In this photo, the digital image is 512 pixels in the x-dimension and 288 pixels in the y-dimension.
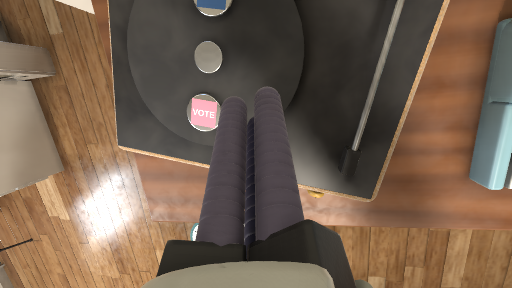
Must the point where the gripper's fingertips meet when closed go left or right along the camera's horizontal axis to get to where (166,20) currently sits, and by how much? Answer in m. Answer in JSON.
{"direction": "left", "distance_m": 0.094}

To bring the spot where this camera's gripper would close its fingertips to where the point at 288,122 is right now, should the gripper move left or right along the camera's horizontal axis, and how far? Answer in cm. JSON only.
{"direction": "right", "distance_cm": 3.9}

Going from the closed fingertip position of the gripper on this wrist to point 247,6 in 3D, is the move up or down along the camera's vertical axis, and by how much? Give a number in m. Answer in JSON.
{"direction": "up", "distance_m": 0.109}

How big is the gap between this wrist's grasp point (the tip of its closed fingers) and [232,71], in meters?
0.10

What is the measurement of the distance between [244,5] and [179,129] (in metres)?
0.15

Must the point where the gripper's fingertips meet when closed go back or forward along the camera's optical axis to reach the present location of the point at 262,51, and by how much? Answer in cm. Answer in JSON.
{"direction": "forward", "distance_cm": 6.8}

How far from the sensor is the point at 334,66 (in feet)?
0.68

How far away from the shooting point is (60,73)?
117.7 cm

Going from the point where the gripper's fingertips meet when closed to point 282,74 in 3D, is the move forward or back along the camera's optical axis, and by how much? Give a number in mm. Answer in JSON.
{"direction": "forward", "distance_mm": 70}

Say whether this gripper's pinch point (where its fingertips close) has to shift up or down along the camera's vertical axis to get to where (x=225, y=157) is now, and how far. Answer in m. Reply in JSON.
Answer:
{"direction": "down", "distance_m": 0.032}

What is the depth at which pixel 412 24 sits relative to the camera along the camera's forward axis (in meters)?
0.19

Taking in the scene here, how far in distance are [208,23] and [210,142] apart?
0.421 feet

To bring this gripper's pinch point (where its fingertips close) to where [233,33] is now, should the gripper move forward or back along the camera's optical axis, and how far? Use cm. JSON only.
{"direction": "forward", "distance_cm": 6.8}

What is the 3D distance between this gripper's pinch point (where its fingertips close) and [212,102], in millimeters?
100

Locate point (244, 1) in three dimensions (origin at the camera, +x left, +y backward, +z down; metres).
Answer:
(0.011, -0.197, -0.139)

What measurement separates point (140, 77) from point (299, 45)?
0.18 metres

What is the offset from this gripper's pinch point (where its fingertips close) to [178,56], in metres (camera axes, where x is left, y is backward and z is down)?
(0.084, -0.084, -0.071)

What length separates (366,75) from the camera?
20.5 cm

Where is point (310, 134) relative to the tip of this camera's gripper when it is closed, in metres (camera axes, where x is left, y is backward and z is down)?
(-0.064, -0.092, 0.015)

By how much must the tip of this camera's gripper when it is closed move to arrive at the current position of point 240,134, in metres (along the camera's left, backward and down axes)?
(0.006, 0.036, 0.021)
